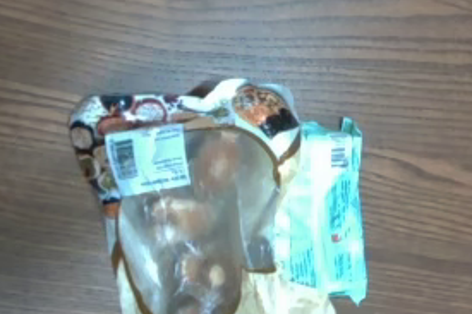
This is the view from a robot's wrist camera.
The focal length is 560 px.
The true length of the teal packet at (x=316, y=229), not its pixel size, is 10.9 cm.
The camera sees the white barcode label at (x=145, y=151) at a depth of 34.1 cm.
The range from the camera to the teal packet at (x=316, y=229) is 37.3 cm.
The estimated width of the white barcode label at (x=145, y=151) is 4.7 cm.
